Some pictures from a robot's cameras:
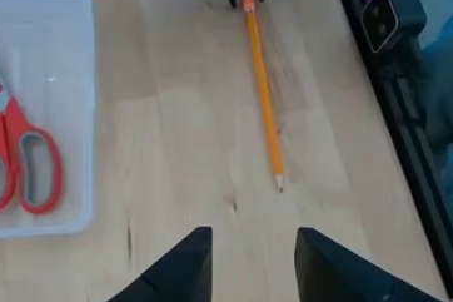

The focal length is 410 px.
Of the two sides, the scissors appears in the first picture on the left.
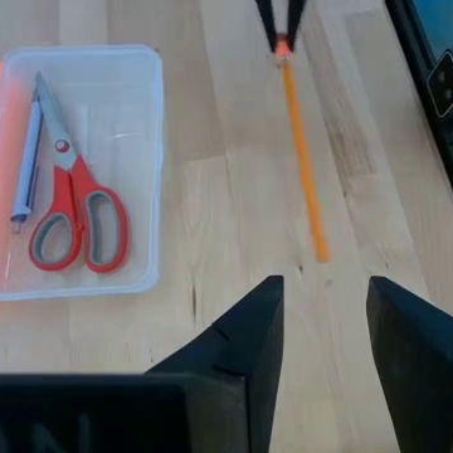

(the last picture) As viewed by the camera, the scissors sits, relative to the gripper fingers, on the left.
